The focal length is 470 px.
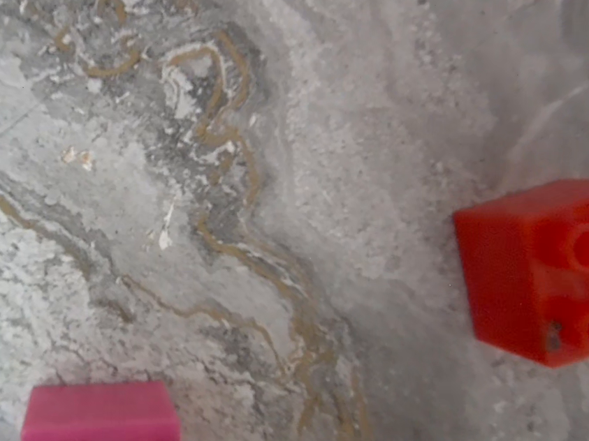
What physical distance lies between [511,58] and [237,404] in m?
0.106

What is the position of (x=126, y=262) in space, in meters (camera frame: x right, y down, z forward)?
(-0.039, 0.009, 0.106)

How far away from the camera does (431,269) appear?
139mm

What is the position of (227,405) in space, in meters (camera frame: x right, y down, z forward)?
(-0.017, 0.043, 0.118)

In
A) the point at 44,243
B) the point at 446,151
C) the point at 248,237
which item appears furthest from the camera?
the point at 446,151

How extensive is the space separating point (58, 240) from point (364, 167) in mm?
77

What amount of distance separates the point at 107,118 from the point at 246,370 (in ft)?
0.219

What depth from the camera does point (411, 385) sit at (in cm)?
13.9

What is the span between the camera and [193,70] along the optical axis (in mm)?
110

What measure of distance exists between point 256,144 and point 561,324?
7.4 centimetres

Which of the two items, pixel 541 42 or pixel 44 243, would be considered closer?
pixel 44 243

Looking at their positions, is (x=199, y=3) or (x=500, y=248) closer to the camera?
(x=199, y=3)

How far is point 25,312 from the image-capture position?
96mm

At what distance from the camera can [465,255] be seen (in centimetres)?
14.0

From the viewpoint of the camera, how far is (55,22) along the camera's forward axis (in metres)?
0.095

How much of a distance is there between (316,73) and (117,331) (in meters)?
0.076

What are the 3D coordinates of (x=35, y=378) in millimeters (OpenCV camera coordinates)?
(-59, 35, 98)

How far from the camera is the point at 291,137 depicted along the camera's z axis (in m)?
0.121

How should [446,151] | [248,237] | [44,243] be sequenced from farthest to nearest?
[446,151]
[248,237]
[44,243]

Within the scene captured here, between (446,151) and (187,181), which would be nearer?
(187,181)

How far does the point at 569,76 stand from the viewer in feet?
0.497

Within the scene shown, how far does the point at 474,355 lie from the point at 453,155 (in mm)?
48

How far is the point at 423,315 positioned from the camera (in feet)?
0.455
